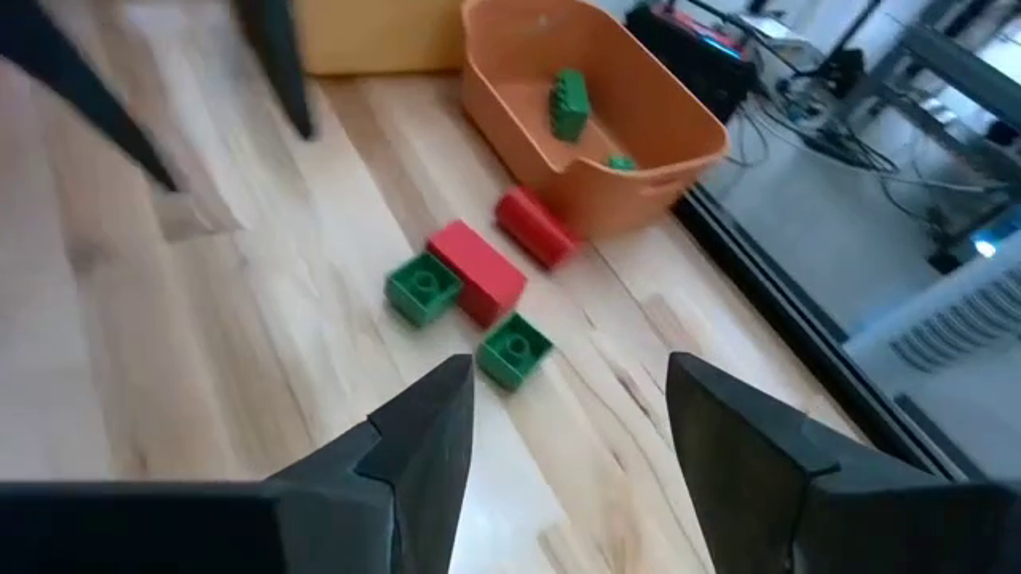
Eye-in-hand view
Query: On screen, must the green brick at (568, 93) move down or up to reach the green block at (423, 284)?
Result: Down.
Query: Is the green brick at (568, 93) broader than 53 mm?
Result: No.
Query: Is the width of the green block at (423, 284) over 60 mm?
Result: No.
